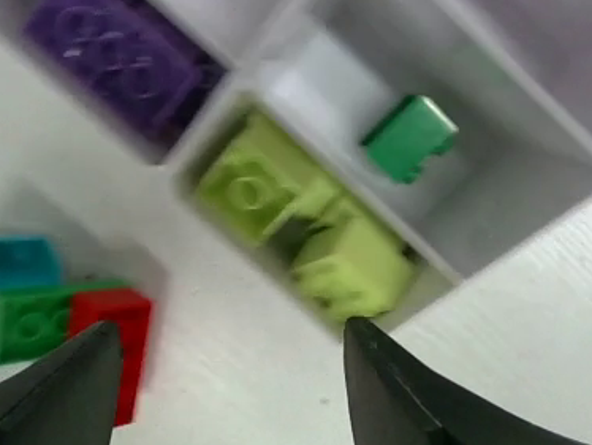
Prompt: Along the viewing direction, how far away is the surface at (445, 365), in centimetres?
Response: Around 29.7 cm

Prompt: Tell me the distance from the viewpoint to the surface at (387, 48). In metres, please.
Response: Around 0.265 m

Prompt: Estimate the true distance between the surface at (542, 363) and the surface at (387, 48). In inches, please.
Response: Around 6.3 in

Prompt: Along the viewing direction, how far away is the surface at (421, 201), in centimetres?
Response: Around 27.7 cm

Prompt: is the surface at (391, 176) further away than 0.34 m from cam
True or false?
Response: False

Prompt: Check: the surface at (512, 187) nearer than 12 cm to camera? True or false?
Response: False

